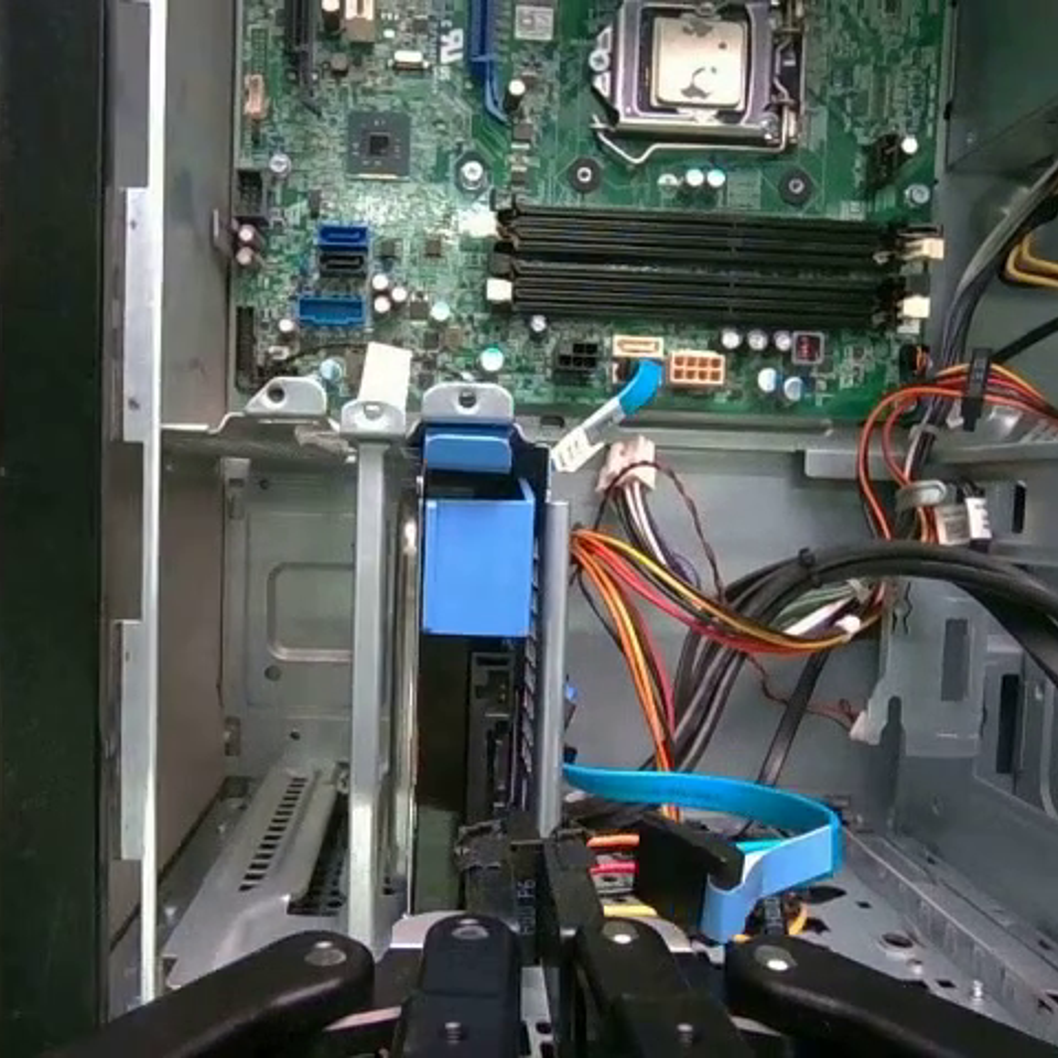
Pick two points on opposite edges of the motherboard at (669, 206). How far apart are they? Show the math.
Actual size ≈ 25.1 cm
Opposite edges: (231, 198), (931, 211)
Size in pixels = √((931 - 231)² + (211 - 198)²) = 700 px
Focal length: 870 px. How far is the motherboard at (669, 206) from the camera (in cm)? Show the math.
Distance = focal length × actual size / size in pixels = 870 × 25.1 / 700 = 31.2 cm
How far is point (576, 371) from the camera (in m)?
0.305
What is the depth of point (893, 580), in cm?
27.7
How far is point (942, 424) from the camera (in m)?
0.304
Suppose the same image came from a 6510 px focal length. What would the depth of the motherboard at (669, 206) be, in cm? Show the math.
Distance = focal length × actual size / size in pixels = 6510 × 25.1 / 700 = 233.4 cm
